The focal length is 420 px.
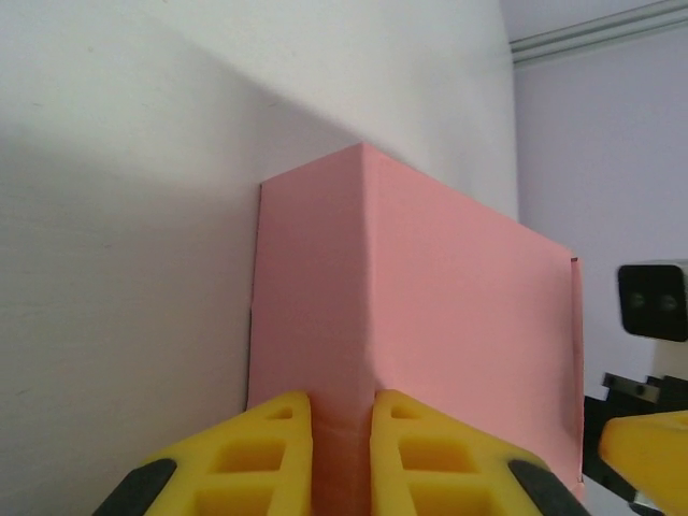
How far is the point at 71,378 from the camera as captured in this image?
3.03 inches

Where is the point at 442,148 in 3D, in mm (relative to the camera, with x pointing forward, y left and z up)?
(306, -74, 79)

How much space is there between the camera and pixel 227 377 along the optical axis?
0.11 m

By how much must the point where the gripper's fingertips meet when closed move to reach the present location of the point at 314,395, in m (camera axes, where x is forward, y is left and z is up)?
(0.003, 0.008, 0.003)

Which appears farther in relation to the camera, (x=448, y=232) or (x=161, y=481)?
(x=448, y=232)

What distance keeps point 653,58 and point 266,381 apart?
2.738 feet

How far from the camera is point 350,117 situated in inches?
7.11

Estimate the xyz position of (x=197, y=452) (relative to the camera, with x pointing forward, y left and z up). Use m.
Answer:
(0.066, 0.022, -0.030)

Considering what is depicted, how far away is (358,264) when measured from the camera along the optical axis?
9.4 centimetres

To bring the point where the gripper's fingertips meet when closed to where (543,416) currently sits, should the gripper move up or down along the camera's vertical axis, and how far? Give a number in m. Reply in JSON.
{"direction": "down", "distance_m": 0.034}

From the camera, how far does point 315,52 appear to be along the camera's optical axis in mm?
157

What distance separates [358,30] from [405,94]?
6.1 cm

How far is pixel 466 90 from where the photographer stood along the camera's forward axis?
0.39 metres

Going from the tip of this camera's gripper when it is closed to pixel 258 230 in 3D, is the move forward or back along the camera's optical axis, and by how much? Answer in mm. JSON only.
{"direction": "forward", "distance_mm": 29}

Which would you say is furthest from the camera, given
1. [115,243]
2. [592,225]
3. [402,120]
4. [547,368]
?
[592,225]

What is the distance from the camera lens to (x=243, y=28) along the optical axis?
122 millimetres

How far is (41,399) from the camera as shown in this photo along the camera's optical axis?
7.2 cm

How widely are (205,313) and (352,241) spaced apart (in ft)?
0.14

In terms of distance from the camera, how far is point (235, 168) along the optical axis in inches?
4.62

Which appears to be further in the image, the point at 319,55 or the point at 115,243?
the point at 319,55

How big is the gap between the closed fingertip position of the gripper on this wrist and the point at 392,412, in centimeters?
1.5

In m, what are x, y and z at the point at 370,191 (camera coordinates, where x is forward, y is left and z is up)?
(0.097, -0.007, 0.015)

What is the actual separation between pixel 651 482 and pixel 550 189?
65.0cm

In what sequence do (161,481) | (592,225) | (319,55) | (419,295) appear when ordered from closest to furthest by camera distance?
(161,481)
(419,295)
(319,55)
(592,225)

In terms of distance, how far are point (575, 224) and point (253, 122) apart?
2.317ft

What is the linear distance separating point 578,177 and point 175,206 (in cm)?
75.3

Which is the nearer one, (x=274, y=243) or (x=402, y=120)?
(x=274, y=243)
